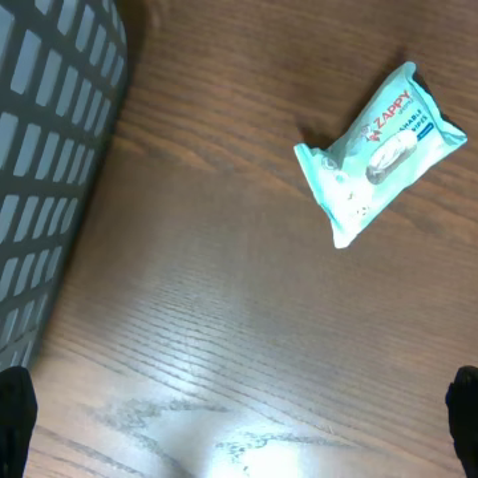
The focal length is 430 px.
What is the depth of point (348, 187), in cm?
30.1
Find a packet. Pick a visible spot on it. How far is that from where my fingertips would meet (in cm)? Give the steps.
Where the fingertips would meet: at (233, 393), depth: about 9.5 cm
Packet: at (400, 138), depth: about 29.7 cm
Forward = object depth - fingertip depth = 29.7 - 9.5 = 20.2 cm
Right of the fingertips: about 11.3 cm
Down from the fingertips: about -10.4 cm
Distance = sqrt(forward^2 + right^2 + down^2) = sqrt(20.2^2 + 11.3^2 + (-10.4)^2) = 25.4 cm
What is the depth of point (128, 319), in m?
0.356
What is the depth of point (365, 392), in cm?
34.4
